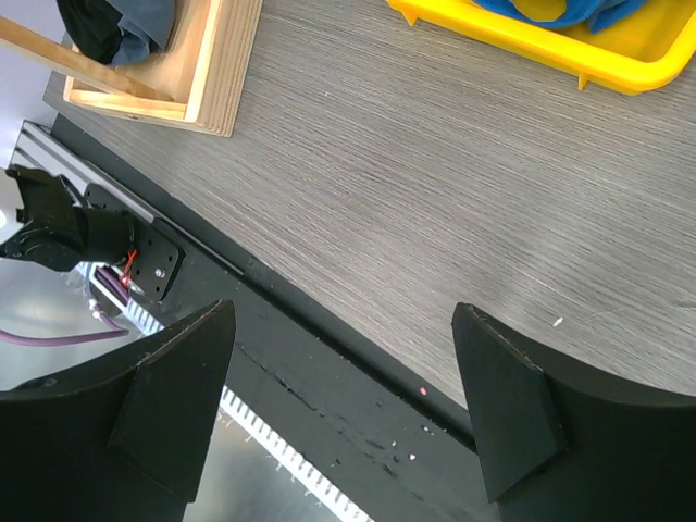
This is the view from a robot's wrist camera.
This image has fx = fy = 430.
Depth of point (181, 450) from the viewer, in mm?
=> 104 millimeters
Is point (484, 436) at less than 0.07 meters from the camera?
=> no
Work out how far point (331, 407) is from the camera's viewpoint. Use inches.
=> 15.3 inches
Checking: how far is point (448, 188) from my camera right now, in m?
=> 0.349 meters
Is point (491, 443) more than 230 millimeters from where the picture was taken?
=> no
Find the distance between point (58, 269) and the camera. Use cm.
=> 43.3 centimeters
